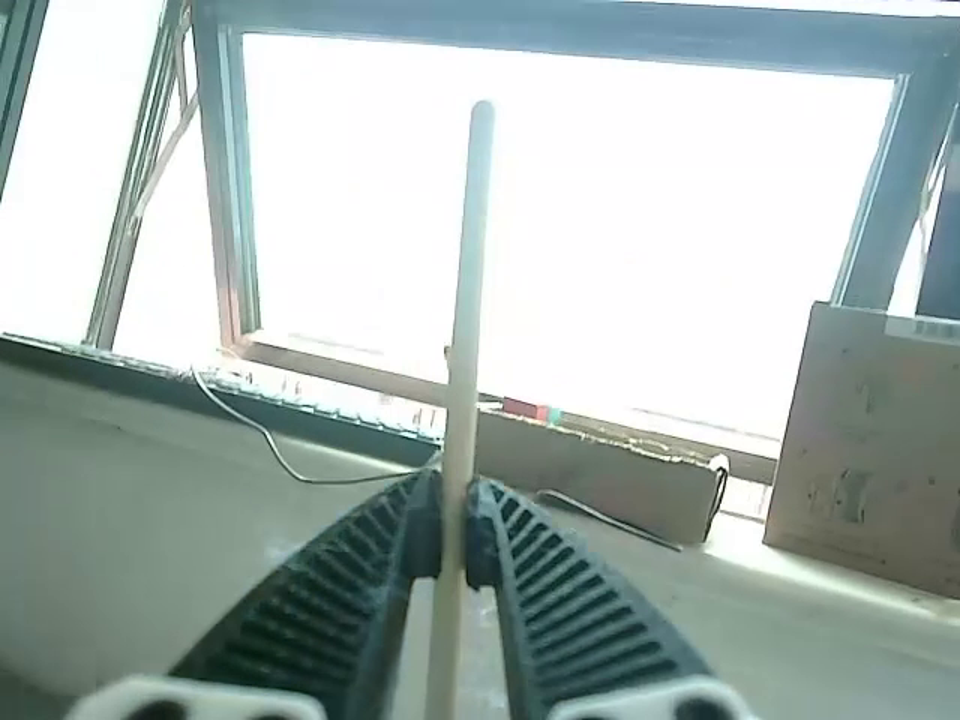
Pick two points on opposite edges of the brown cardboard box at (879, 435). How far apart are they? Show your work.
True size: about 17.9 cm
Endpoints: (861, 570), (895, 317)
Size in the image = sqrt((895 - 861)^2 + (570 - 317)^2) = 255 px
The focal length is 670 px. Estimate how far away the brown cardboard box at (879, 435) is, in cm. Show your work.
Depth = focal length * true size / size in the image = 670 * 17.9 / 255 = 47.0 cm
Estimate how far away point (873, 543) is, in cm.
47.4
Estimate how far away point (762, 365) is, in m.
0.803
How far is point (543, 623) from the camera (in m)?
0.090
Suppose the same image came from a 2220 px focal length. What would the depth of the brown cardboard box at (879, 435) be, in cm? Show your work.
Depth = focal length * true size / size in the image = 2220 * 17.9 / 255 = 155.8 cm
